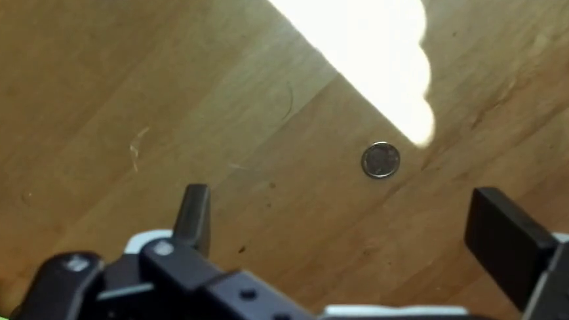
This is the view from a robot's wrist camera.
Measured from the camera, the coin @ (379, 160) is 31.5 cm away.
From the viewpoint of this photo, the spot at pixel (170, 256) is 11.0 cm away.
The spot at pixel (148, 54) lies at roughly 28.4 cm from the camera.
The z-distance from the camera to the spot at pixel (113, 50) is 28.2 cm.
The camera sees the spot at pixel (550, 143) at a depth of 31.5 cm.
